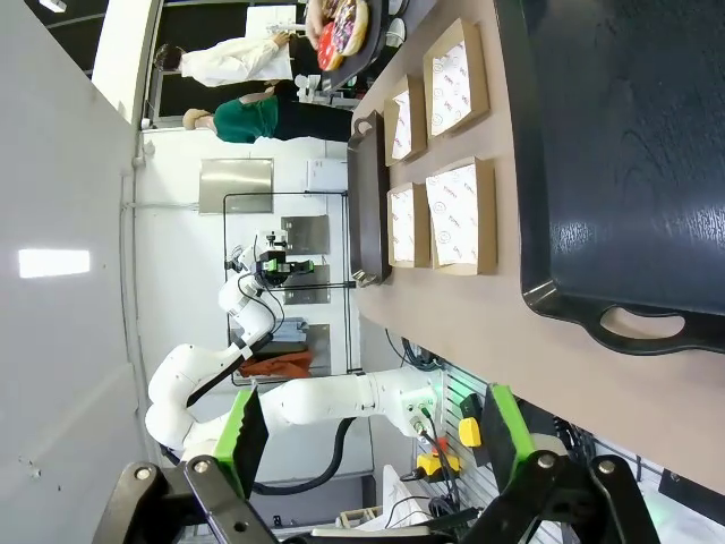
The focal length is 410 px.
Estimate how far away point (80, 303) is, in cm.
253.3
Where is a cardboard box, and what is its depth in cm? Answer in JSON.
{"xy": [411, 85], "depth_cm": 64.8}
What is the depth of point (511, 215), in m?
0.445
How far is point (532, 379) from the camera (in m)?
0.413
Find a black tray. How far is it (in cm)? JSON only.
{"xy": [368, 176], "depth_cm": 93.4}
